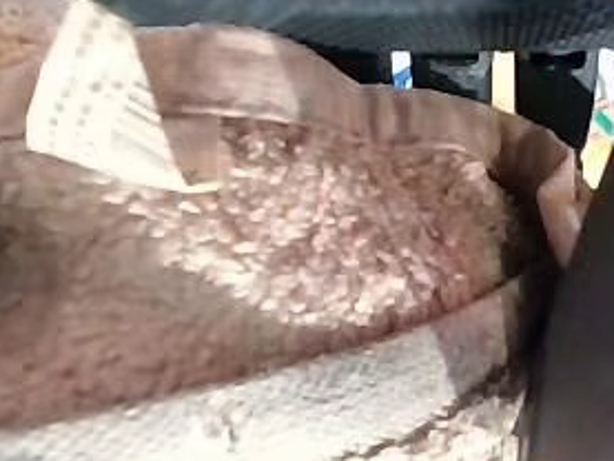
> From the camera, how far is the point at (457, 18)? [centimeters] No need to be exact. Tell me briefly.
Seen from the camera, the point at (457, 18) lies at a depth of 7 cm.
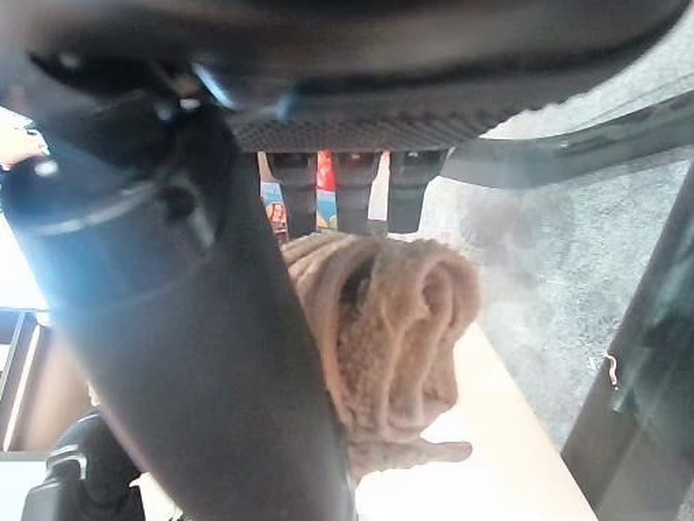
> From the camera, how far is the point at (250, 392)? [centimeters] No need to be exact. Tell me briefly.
Seen from the camera, the point at (250, 392) lies at a depth of 7 cm.
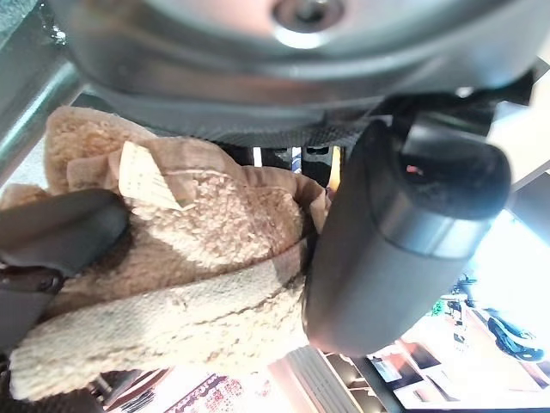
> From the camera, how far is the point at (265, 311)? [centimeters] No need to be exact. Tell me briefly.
Seen from the camera, the point at (265, 311) lies at a depth of 9 cm.
